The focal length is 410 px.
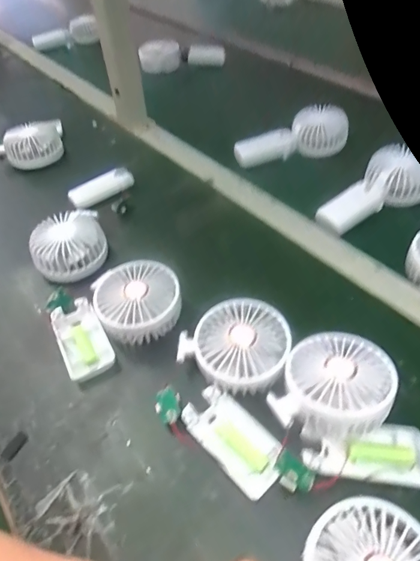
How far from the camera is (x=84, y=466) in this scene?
13.78 inches

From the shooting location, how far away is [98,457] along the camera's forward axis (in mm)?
354

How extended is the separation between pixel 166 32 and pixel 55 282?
0.793 m

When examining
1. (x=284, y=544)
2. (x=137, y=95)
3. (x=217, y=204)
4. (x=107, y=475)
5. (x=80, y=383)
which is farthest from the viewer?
(x=137, y=95)

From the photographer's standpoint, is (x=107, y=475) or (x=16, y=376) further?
(x=16, y=376)

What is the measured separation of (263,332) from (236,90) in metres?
0.737

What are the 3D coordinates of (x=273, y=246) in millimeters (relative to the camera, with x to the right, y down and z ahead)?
(88, -47, 575)

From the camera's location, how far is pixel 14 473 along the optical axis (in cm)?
35.0

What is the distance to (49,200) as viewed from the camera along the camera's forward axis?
2.538ft

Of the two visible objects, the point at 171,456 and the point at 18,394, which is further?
the point at 18,394

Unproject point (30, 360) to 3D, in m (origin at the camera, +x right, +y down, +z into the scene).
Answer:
(-0.183, 0.081, 0.419)

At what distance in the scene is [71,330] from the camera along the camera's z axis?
437 millimetres

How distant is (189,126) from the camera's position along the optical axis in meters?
0.979

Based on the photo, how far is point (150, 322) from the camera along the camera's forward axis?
398 millimetres

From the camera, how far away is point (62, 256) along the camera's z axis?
1.554ft

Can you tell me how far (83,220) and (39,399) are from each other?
0.228m

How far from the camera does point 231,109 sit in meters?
0.957

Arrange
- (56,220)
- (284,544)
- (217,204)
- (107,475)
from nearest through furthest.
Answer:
(284,544) < (107,475) < (56,220) < (217,204)

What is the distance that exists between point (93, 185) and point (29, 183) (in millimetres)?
208

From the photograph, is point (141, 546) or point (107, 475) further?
point (107, 475)

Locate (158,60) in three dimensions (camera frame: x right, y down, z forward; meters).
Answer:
(-0.113, -0.485, 0.907)

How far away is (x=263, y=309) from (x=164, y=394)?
0.121 m

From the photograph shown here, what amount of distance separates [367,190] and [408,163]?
0.225 feet
